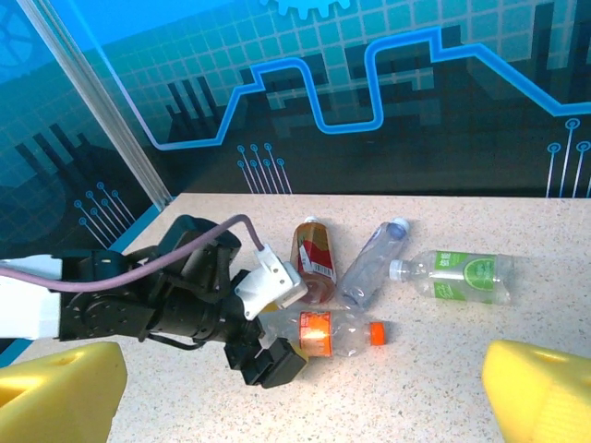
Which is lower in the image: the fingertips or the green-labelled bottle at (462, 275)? the fingertips
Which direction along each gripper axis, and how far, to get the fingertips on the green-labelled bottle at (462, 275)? 212 mm right; 194 mm down; 324 mm forward
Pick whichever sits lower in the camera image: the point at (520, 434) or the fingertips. the point at (520, 434)
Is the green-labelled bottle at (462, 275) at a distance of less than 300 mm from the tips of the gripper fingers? no
